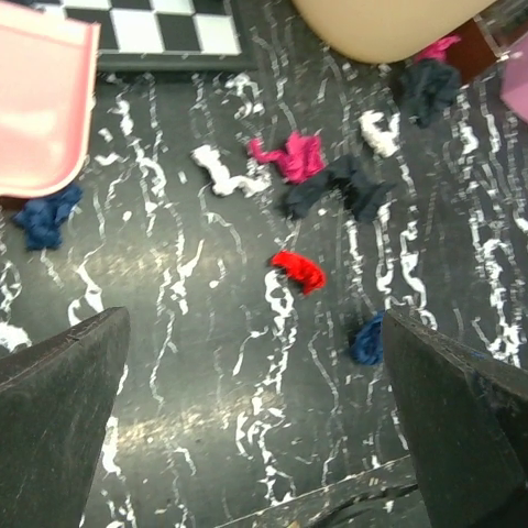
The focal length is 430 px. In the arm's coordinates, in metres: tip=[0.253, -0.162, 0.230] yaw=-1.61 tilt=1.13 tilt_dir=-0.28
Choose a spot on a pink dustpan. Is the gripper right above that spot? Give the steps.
Pink dustpan: pixel (6, 85)
Spot straight below the gripper: (132, 336)
Error right in the picture ≈ -0.102 m
Error up in the picture ≈ 0.163 m
Picture right, in the arm's axes = (cos(yaw), sin(yaw)) = (cos(-1.61), sin(-1.61)) = (-0.039, -0.999)
Picture up, in the arm's axes = (-sin(yaw), cos(yaw)) = (0.999, -0.039)
Move = error right × picture right + error up × picture up = -0.102 × (-0.039, -0.999) + 0.163 × (0.999, -0.039) = (0.167, 0.096) m
New position = tip + move = (0.253, -0.162) + (0.167, 0.096) = (0.420, -0.066) m
Length of the move = √(0.167² + 0.096²) = 0.193 m
Lined up (within 0.02 m)? 0.193 ≥ 0.02, so no
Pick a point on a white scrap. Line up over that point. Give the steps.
White scrap: pixel (206, 156)
Spot straight below the gripper: (132, 336)
Error right in the picture ≈ 0.049 m
Error up in the picture ≈ 0.153 m
Picture right, in the arm's axes = (cos(yaw), sin(yaw)) = (cos(-1.61), sin(-1.61)) = (-0.039, -0.999)
Picture up, in the arm's axes = (-sin(yaw), cos(yaw)) = (0.999, -0.039)
Move = error right × picture right + error up × picture up = 0.049 × (-0.039, -0.999) + 0.153 × (0.999, -0.039) = (0.151, -0.055) m
New position = tip + move = (0.253, -0.162) + (0.151, -0.055) = (0.404, -0.217) m
Length of the move = √(0.151² + (-0.055)²) = 0.161 m
Lined up before the move (within 0.02 m)? 0.161 ≥ 0.02, so no
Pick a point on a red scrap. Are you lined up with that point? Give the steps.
Red scrap: pixel (301, 268)
Spot straight below the gripper: (132, 336)
Error right in the picture ≈ 0.144 m
Error up in the picture ≈ 0.064 m
Picture right, in the arm's axes = (cos(yaw), sin(yaw)) = (cos(-1.61), sin(-1.61)) = (-0.039, -0.999)
Picture up, in the arm's axes = (-sin(yaw), cos(yaw)) = (0.999, -0.039)
Move = error right × picture right + error up × picture up = 0.144 × (-0.039, -0.999) + 0.064 × (0.999, -0.039) = (0.058, -0.146) m
New position = tip + move = (0.253, -0.162) + (0.058, -0.146) = (0.311, -0.308) m
Length of the move = √(0.058² + (-0.146)²) = 0.157 m
Lined up (within 0.02 m)? 0.157 ≥ 0.02, so no
